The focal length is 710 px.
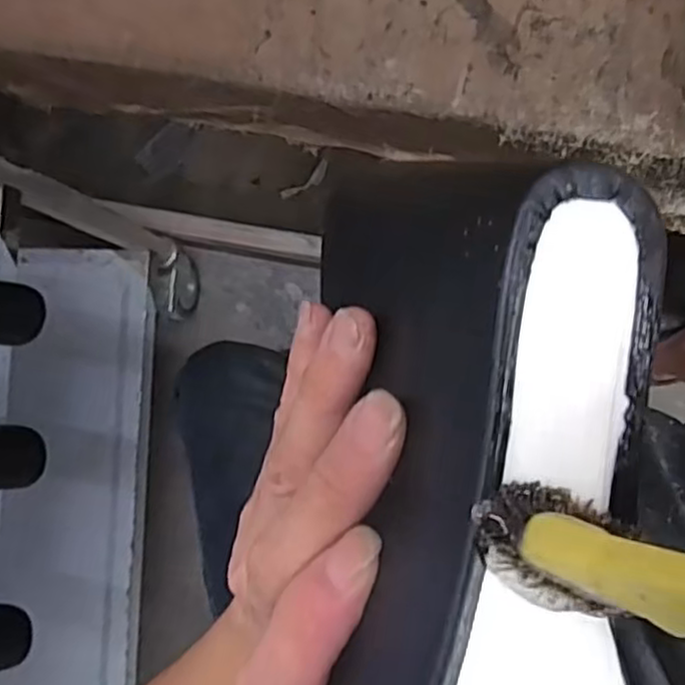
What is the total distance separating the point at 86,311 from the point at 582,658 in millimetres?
925

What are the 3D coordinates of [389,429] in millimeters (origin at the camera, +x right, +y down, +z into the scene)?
(12, 19, 160)

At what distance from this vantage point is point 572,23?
1.249 feet

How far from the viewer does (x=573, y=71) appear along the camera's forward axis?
1.240 feet

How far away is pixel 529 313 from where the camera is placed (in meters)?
0.13

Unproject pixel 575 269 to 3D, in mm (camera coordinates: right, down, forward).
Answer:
(47, -15, 135)

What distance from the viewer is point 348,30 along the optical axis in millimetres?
407

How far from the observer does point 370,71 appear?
1.321 ft

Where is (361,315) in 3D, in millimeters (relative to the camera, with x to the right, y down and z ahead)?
(7, -7, 182)

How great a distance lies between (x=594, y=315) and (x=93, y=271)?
926mm

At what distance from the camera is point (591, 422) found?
0.451 feet

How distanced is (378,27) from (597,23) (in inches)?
4.82

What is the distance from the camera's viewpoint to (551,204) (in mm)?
131

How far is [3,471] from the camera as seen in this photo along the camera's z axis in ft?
2.24

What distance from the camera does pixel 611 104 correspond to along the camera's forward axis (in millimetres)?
372

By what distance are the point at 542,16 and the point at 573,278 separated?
1.018 ft
